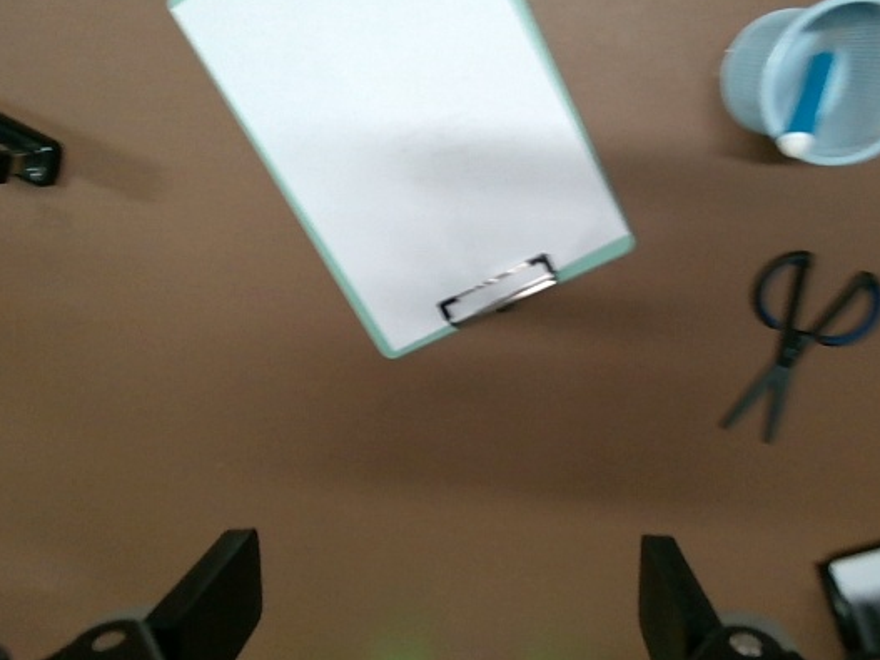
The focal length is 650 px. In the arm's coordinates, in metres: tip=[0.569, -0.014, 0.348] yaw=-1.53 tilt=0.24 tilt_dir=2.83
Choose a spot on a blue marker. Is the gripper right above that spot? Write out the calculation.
Blue marker: at (797, 141)
Going straight down, the gripper lands at: (518, 238)
Offset right in the picture ≈ 0.156 m
Offset up in the picture ≈ 0.082 m
Picture right, in the arm's axes = (cos(yaw), sin(yaw)) = (cos(-1.53), sin(-1.53)) = (0.041, -0.999)
Picture up, in the arm's axes = (-sin(yaw), cos(yaw)) = (0.999, 0.041)
Move = offset right × picture right + offset up × picture up = 0.156 × (0.041, -0.999) + 0.082 × (0.999, 0.041) = (0.088, -0.152) m
Target = tip + move = (0.569, -0.014) + (0.088, -0.152) = (0.657, -0.166) m
Distance to move = √(0.088² + (-0.152)²) = 0.176 m
Lined up (within 0.02 m)? 0.176 ≥ 0.02, so no
